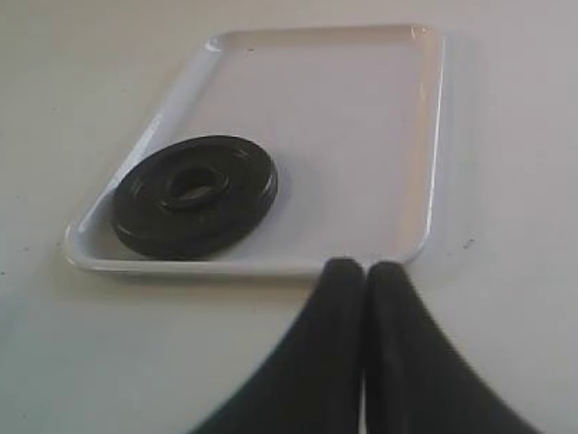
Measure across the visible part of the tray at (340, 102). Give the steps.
Real size ≈ 19.8 cm
Edges: (130, 151), (436, 151)
Apparent size = 436 - 130 = 306 px
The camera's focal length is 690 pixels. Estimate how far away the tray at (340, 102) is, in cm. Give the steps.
Depth = focal length × real size / apparent size = 690 × 19.8 / 306 = 44.6 cm
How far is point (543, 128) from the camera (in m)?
0.418
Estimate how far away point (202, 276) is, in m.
0.359
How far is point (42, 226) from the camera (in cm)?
40.9
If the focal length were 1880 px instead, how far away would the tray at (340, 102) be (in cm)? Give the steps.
Depth = focal length × real size / apparent size = 1880 × 19.8 / 306 = 121.6 cm
